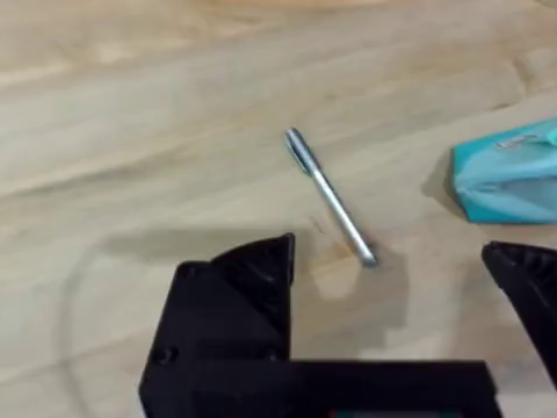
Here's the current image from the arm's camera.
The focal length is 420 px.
1. what's the real distance the pen at (330,197) to point (324,94)
around 99 millimetres
2. Give me the depth of point (117,374).
around 336 millimetres
3. What's the distance to the pen at (330,197) from the camera position?
around 374 millimetres
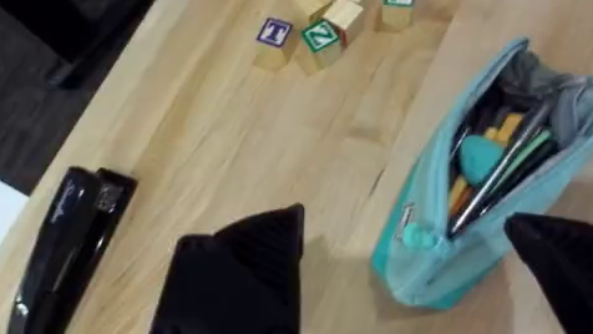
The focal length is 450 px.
4. what's the real distance point (411,56) to the black stapler at (65,258)
around 376 millimetres
5. Give me the depth of the black stapler at (65,258).
around 406 millimetres
6. What's the distance to point (411,56) from the camera position?
around 453 millimetres
